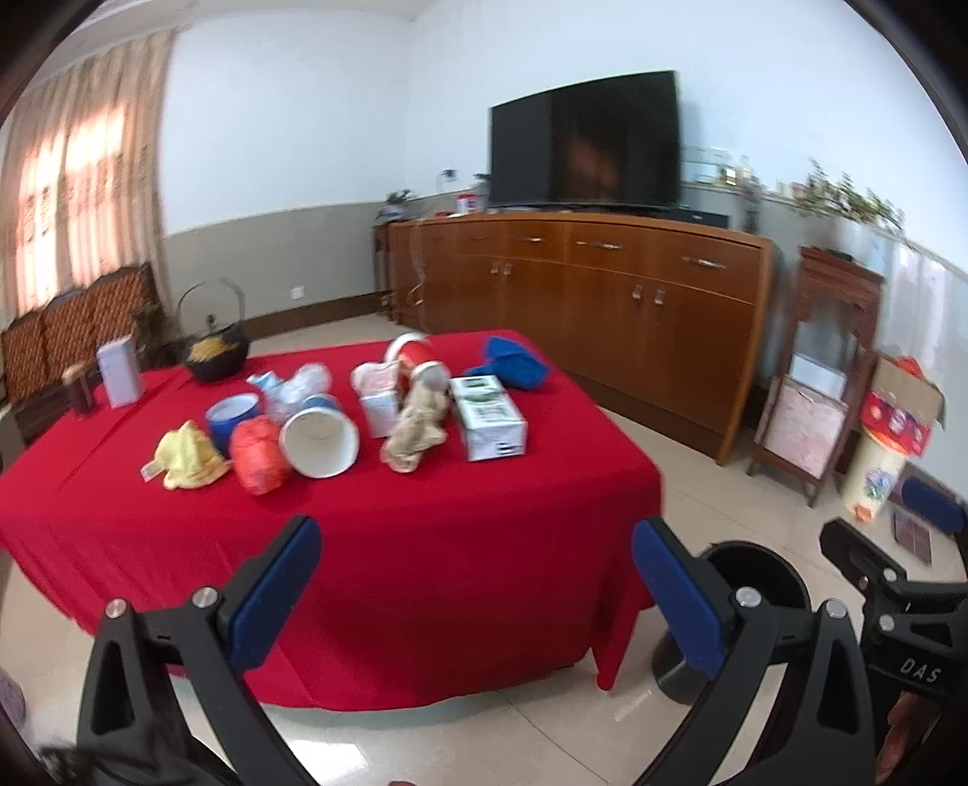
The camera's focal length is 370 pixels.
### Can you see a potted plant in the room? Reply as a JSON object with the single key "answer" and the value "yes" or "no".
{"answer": "yes"}

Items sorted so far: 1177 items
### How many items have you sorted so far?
1177 items

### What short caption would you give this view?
Cluttered table in a living room

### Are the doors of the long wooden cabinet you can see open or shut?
Shut

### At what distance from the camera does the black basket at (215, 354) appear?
roughly 21.5 in

